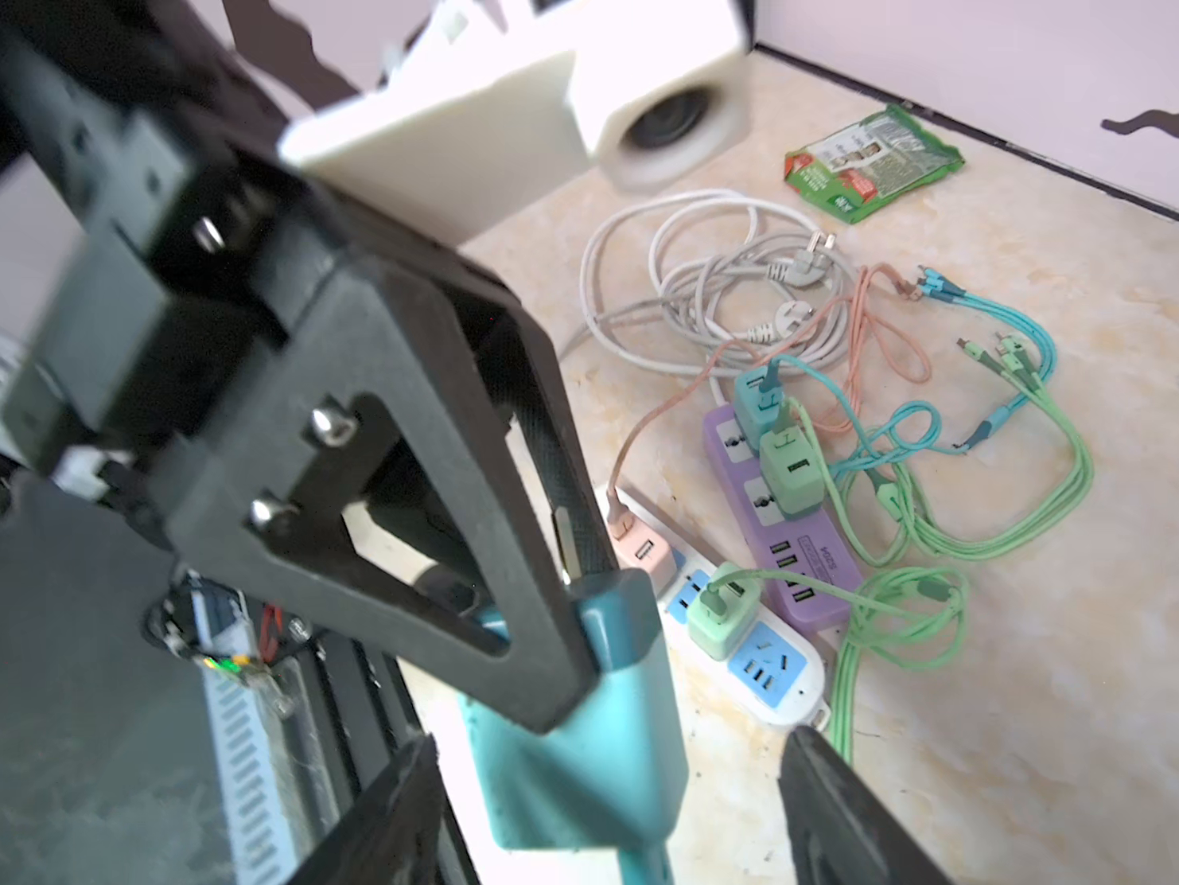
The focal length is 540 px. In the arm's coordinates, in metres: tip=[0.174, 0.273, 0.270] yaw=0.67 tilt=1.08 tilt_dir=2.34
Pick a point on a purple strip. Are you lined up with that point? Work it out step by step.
Purple strip: pixel (801, 538)
Where the gripper would land if lowered straight down: (607, 762)
Error right in the picture ≈ 0.088 m
Error up in the picture ≈ 0.141 m
Picture right, in the arm's axes = (cos(yaw), sin(yaw)) = (cos(0.67), sin(0.67)) = (0.784, 0.621)
Picture up, in the arm's axes = (-sin(yaw), cos(yaw)) = (-0.621, 0.784)
Move = error right * picture right + error up * picture up = 0.088 * (0.784, 0.621) + 0.141 * (-0.621, 0.784) = (-0.019, 0.165) m
Target = tip + move = (0.174, 0.273) + (-0.019, 0.165) = (0.155, 0.438) m
Distance to move = sqrt((-0.019)^2 + 0.165^2) = 0.166 m
Lined up (within 0.02 m)? 0.166 >= 0.02, so no
